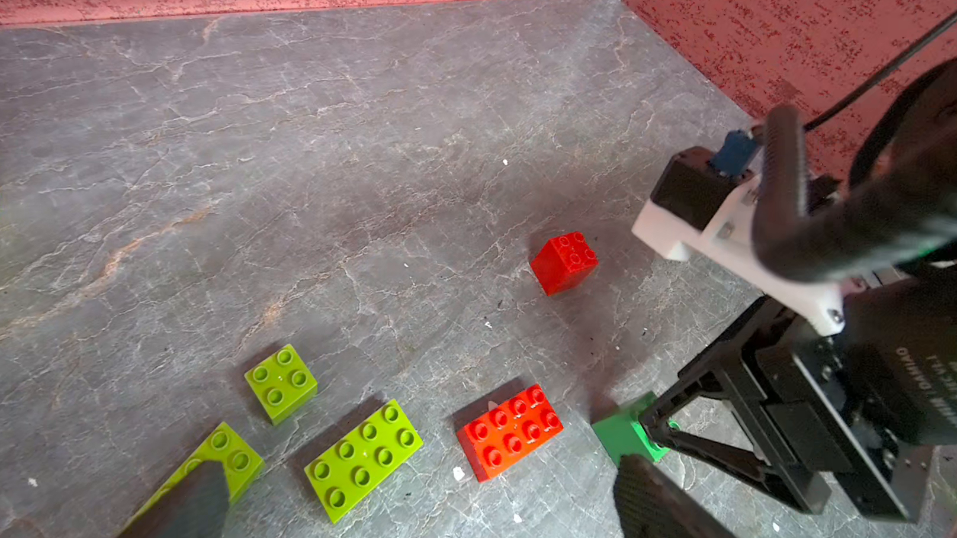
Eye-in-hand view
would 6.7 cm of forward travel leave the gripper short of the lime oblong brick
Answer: Yes
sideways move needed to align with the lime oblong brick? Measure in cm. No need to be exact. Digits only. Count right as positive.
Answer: -3
